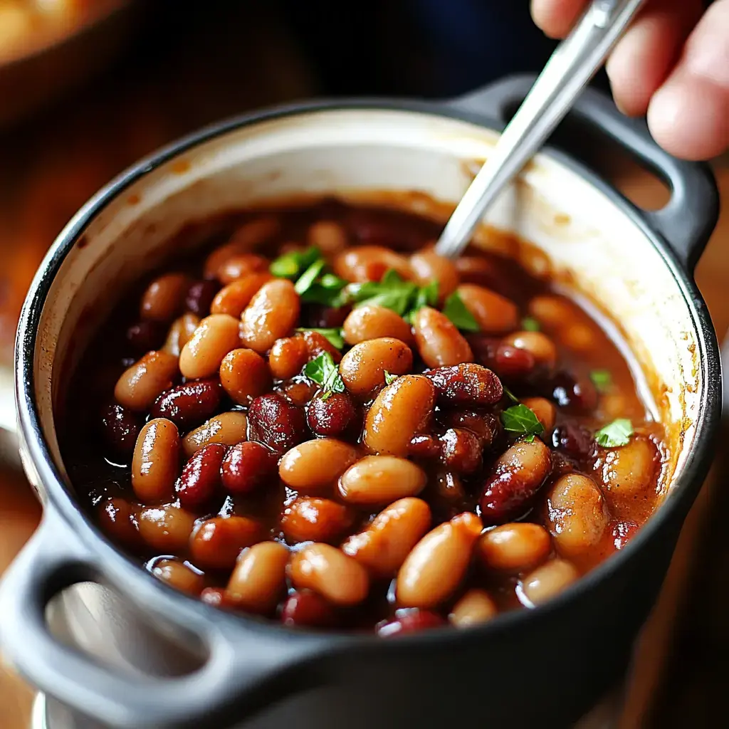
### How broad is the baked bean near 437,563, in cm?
About 1.0 cm.

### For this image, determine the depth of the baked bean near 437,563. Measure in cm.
About 24.1 cm.

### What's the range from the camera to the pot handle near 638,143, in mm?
About 286 mm.

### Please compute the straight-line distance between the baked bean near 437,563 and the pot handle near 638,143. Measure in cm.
About 10.4 cm.

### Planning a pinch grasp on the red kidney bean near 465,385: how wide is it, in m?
About 0.008 m.

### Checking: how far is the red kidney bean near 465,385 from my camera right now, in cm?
About 26.2 cm.

